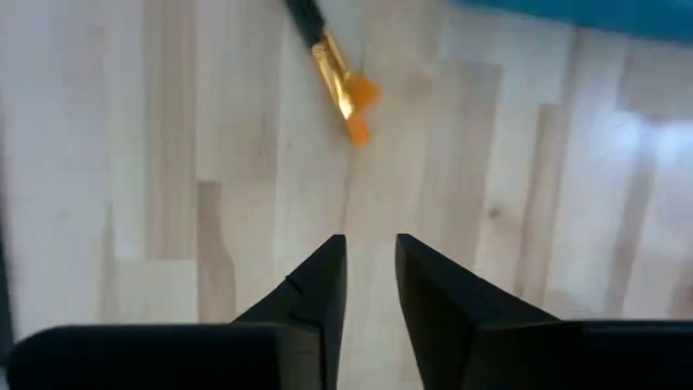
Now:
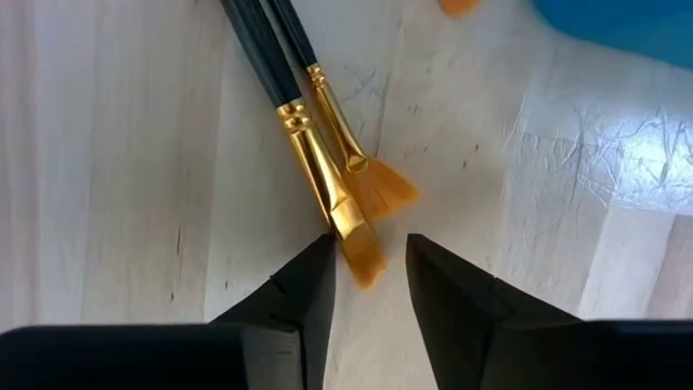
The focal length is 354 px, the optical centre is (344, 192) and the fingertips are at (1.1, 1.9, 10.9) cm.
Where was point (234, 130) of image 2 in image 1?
[288, 61]
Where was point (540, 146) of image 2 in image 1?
[451, 66]
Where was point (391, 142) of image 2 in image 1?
[369, 66]
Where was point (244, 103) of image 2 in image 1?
[293, 48]
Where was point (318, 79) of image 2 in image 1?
[328, 34]
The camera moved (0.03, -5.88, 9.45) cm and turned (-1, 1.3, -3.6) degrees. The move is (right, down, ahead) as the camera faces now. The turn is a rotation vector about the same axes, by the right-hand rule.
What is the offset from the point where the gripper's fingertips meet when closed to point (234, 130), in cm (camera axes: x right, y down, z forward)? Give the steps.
In image 1: (288, 61)
Lens distortion: small
Corrected for the turn = (288, 61) rotated by (1, -1.3, 3.6) degrees = (288, 50)
Parallax in y = 50 - 130 = -80 px
Pixels from centre = 50 - 192 = -142 px
Depth = (focal length * move down - pixels from centre * move ahead) / parallax = (354 * (-5.88) - (-142) * 9.45) / (-80) = (-2081.52 - (-1341.9)) / (-80) = -739.62 / (-80) = 9.2 cm
Right of the camera = (x - centre x) * depth / focal length = (234 - 344) * 9.2 / 354 = -2.9 cm
Down from the camera = (y - centre y) * depth / focal length = (130 - 192) * 9.2 / 354 = -1.6 cm
From the fingertips = (right, down, depth) - fingertips = (-2.9, -1.6, 9.2) - (1.1, 1.9, 10.9) = (-4.0, -3.5, -1.7) cm
Between the fingers? no
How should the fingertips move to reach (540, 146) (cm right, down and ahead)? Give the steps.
In image 1: (451, 66)
Lens distortion: small
Corrected for the turn = (451, 66) rotated by (1, -1.3, 3.6) degrees = (451, 67)
Parallax in x = 451 - 540 = -89 px
Pixels from centre = 451 - 344 = 107 px
Depth = (focal length * move right - pixels from centre * move ahead) / parallax = (354 * 0.03 - 107 * 9.45) / (-89) = (10.62 - 1011.15) / (-89) = -1000.53 / (-89) = 11.2 cm
Right of the camera = (x - centre x) * depth / focal length = (540 - 344) * 11.2 / 354 = 6.2 cm
Down from the camera = (y - centre y) * depth / focal length = (146 - 192) * 11.2 / 354 = -1.5 cm
From the fingertips = (right, down, depth) - fingertips = (6.2, -1.5, 11.2) - (1.1, 1.9, 10.9) = (5.1, -3.4, 0.3) cm
Between the fingers? no
